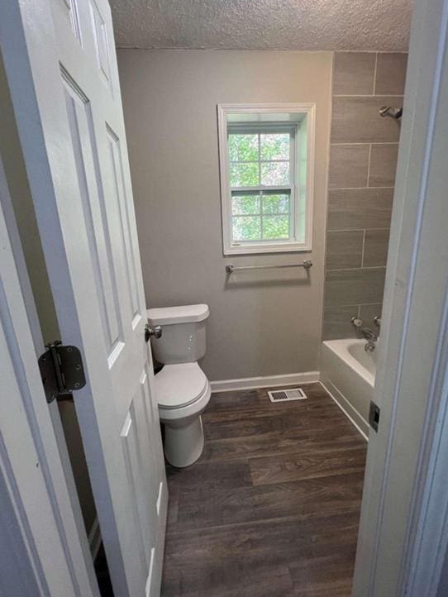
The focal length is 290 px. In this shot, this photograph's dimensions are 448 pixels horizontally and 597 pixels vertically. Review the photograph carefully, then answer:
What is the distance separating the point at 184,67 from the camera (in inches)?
70.1

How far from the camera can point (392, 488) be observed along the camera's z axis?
62 centimetres

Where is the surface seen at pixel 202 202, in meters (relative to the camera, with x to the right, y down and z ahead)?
(-0.15, -0.67, 2.00)

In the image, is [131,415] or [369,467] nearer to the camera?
[369,467]

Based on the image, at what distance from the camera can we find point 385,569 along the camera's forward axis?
2.18 ft

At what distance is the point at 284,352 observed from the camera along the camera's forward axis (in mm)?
2362

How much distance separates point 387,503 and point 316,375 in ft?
6.11

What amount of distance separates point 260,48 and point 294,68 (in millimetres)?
253

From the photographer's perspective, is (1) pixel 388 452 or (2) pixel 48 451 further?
(1) pixel 388 452

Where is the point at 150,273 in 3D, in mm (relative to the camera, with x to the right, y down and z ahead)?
(-532, -185, 2076)

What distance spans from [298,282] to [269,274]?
25 centimetres

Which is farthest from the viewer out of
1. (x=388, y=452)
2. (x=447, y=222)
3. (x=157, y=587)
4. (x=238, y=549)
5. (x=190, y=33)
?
(x=190, y=33)

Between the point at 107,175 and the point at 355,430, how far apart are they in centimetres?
202

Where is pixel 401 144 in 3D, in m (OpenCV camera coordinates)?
(0.33, -0.29, 0.52)

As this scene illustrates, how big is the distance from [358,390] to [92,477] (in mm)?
1772

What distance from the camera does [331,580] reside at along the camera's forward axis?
1.14 m

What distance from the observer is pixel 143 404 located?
3.36ft

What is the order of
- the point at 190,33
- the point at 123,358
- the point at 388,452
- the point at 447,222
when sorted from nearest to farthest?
the point at 447,222, the point at 388,452, the point at 123,358, the point at 190,33

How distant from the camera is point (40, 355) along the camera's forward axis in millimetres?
477

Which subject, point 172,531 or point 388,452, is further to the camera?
point 172,531

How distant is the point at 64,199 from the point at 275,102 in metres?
1.93

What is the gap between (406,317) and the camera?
527mm

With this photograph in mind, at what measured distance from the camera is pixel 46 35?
0.43m
